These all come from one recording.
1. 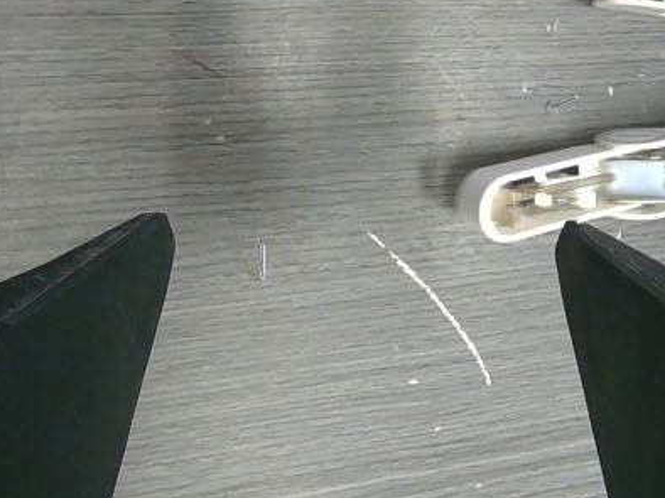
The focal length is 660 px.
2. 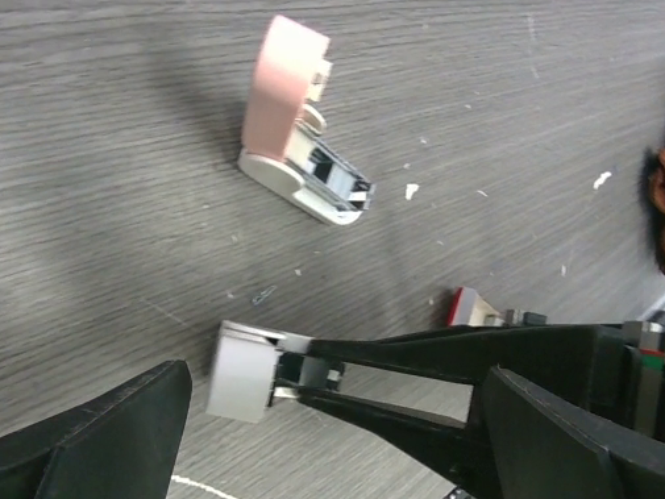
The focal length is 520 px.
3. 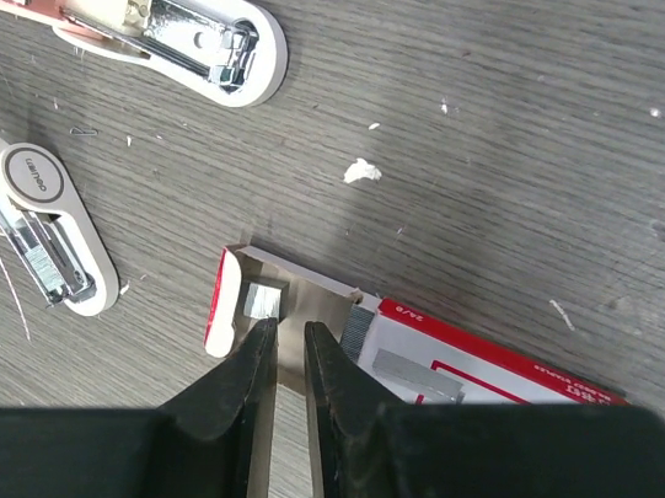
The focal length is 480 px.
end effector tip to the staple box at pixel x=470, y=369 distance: 53 millimetres
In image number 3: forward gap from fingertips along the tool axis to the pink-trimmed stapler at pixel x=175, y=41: 53 millimetres
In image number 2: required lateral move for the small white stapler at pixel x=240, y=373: Left
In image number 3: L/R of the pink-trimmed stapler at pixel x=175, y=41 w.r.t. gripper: Left
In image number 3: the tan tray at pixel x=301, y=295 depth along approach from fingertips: 10 millimetres
